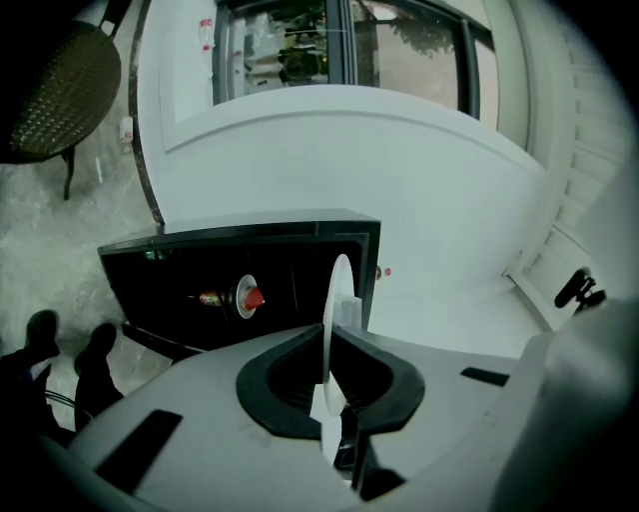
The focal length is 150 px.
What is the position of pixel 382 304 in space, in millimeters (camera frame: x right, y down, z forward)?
(360, 298, 846)

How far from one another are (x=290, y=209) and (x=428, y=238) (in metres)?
0.649

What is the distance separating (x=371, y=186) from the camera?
0.523 m

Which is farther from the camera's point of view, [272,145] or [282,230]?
[272,145]

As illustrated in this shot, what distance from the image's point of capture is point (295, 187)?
20.23 inches

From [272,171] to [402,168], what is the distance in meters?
0.482

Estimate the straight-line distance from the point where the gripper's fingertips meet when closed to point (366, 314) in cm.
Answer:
22.5

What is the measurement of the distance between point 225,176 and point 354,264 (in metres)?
0.565

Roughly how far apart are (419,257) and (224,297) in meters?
0.889

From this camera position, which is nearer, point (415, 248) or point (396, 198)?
point (396, 198)

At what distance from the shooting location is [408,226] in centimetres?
60.9

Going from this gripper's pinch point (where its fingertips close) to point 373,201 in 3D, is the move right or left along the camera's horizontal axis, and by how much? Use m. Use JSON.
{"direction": "right", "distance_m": 0.191}

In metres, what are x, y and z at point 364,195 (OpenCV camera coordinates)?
(0.160, -0.226, 0.540)

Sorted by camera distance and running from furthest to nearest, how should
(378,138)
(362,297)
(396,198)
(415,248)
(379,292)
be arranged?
(379,292) > (415,248) > (396,198) > (378,138) > (362,297)

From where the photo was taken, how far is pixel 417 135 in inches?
16.27

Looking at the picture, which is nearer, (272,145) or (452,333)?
(272,145)

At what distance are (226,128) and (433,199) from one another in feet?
2.811

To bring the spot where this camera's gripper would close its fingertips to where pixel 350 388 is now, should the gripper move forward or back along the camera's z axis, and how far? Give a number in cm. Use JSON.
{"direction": "back", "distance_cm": 2.7}

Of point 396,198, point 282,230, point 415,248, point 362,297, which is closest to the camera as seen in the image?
point 282,230

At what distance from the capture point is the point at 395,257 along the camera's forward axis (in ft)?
2.260

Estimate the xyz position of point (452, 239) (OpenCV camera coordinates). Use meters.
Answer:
(0.680, -0.081, 0.645)

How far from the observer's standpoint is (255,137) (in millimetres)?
413

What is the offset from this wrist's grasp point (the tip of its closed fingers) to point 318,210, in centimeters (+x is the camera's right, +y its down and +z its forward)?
(-2.6, -22.3, 45.2)

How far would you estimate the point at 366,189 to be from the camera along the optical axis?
528 mm

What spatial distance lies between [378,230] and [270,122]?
50.2 cm

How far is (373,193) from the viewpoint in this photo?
0.537 m

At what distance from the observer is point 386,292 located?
0.799 m
